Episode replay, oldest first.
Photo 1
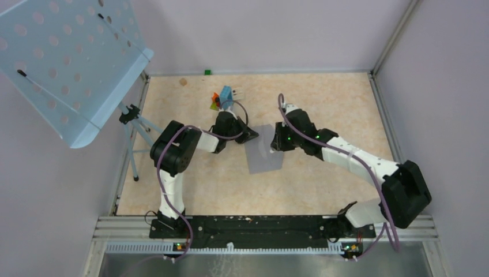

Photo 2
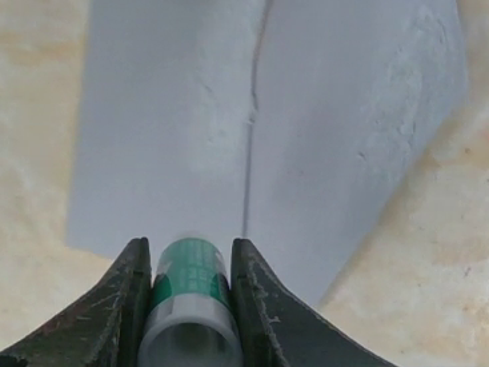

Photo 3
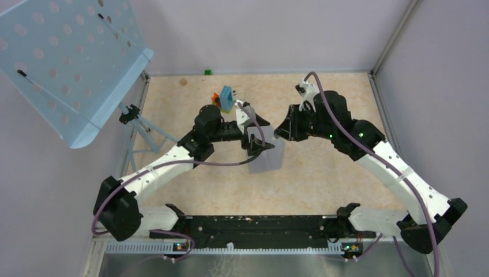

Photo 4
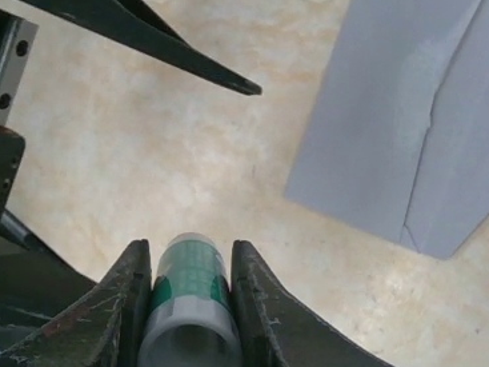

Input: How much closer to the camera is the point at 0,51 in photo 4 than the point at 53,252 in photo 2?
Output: 0.10 metres
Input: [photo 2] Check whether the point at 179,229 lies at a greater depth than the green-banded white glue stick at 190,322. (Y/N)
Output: Y
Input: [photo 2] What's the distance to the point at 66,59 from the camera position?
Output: Roughly 0.27 metres
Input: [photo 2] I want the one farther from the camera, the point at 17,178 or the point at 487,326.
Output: The point at 17,178
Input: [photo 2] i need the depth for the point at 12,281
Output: Roughly 0.30 metres
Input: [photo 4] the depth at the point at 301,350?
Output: Roughly 0.08 metres
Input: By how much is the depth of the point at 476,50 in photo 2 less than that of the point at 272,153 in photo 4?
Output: 0.23 metres
